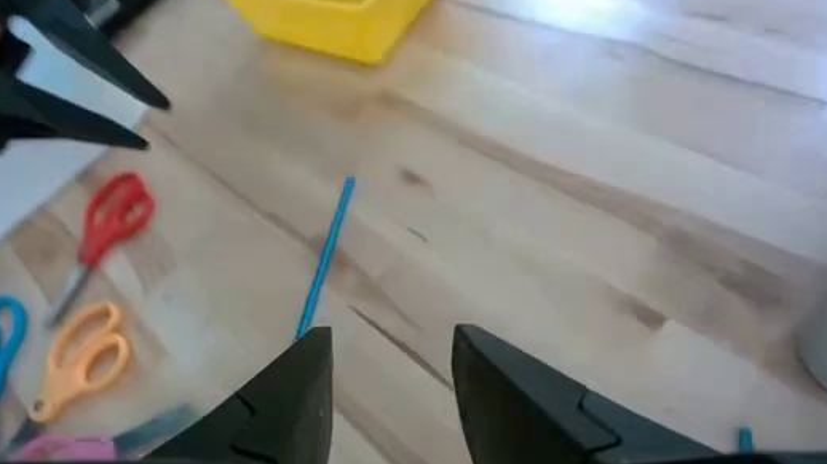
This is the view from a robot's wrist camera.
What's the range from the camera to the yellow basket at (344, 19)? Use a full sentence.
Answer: The distance between the camera and the yellow basket at (344, 19) comes out to 0.337 meters.
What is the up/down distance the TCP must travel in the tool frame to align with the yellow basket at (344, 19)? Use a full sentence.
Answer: In the wrist view, the vertical jog that puts the tool tip in line with the yellow basket at (344, 19) is 0.086 meters up.
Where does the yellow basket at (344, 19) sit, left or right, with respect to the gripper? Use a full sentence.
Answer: The yellow basket at (344, 19) is positioned to the gripper's left.
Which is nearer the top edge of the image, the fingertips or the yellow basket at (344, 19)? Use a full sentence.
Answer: The yellow basket at (344, 19) is nearer the top of the image than the fingertips.
